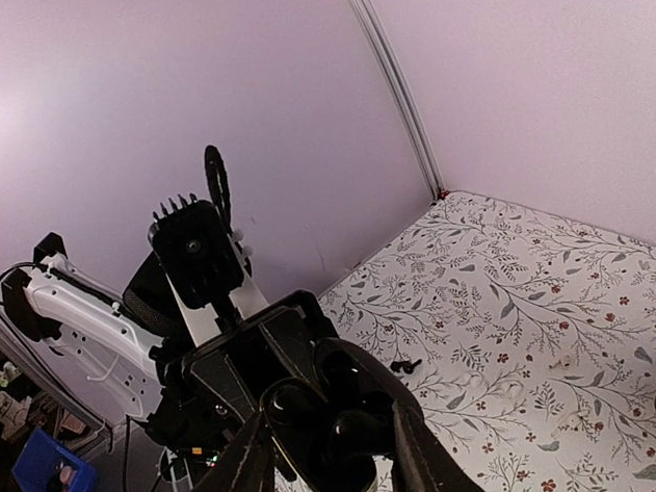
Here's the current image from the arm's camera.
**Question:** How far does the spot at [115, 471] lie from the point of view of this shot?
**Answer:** 55.1 cm

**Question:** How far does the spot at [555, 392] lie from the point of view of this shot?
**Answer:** 36.3 cm

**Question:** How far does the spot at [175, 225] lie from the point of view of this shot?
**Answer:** 15.2 cm

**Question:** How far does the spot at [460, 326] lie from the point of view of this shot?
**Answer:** 52.8 cm

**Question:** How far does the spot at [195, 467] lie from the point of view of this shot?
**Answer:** 49.7 cm

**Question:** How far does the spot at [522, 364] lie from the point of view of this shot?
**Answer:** 42.0 cm

